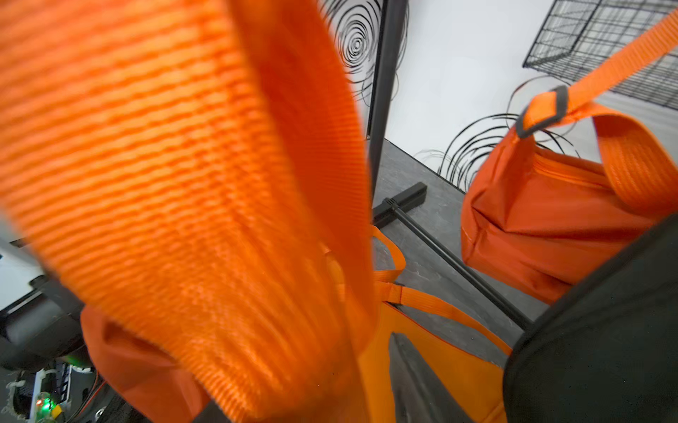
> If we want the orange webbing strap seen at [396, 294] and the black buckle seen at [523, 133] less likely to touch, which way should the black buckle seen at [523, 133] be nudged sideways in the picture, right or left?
Right.
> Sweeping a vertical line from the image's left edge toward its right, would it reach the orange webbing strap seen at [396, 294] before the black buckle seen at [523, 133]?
Yes.
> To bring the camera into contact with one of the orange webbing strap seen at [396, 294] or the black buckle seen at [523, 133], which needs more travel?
The orange webbing strap.
